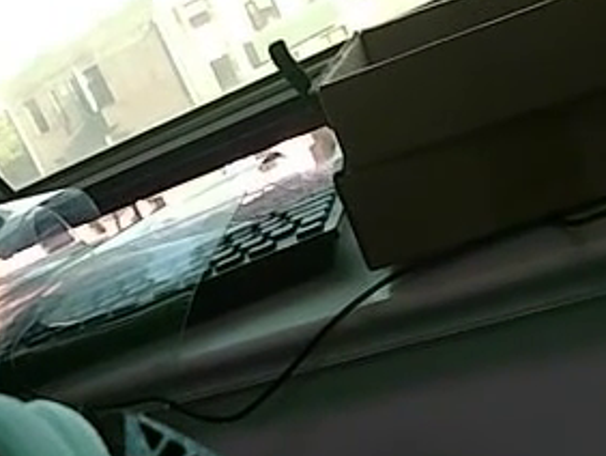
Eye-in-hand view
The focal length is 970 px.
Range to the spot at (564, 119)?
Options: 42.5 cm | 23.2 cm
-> 42.5 cm
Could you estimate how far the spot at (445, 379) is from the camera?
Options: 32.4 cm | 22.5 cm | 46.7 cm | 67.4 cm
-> 46.7 cm
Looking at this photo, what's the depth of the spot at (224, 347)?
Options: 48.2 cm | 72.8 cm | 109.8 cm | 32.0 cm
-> 48.2 cm
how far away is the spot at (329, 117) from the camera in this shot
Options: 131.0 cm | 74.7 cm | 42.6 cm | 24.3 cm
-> 42.6 cm
